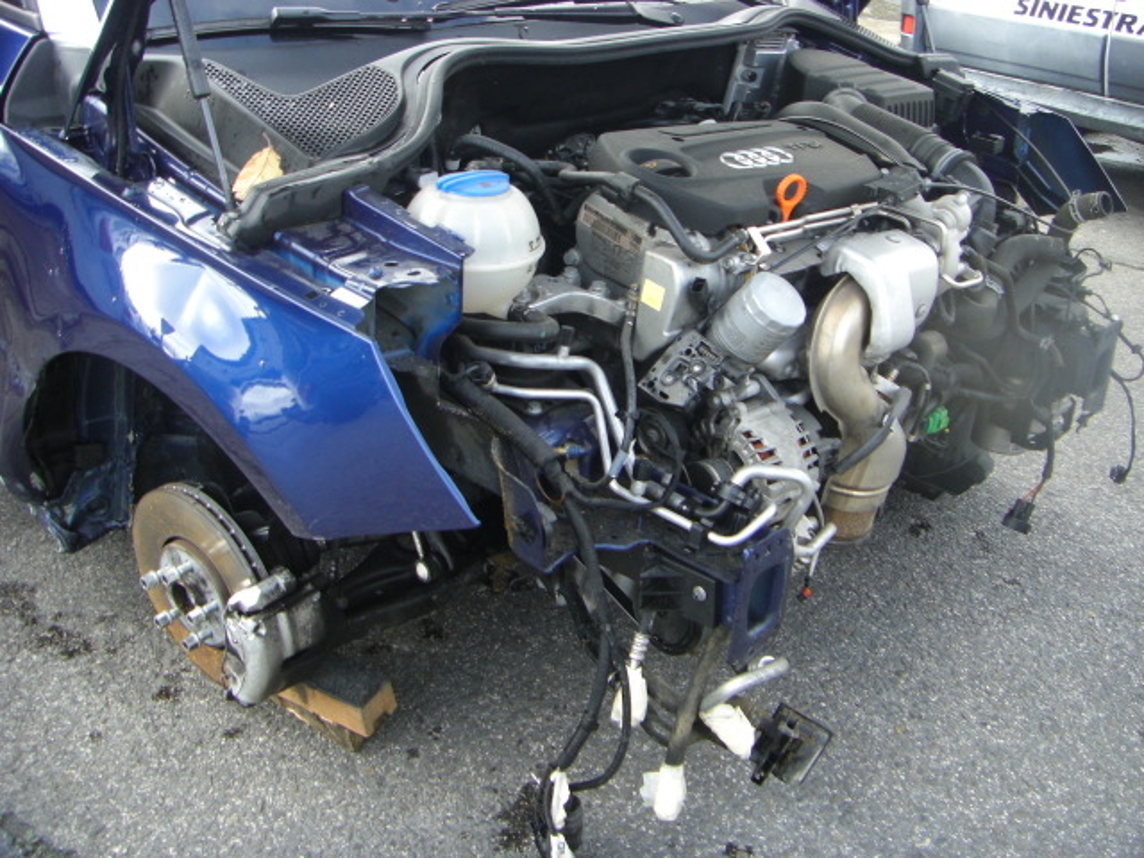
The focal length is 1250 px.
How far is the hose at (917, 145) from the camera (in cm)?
179.0
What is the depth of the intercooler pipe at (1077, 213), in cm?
178.0
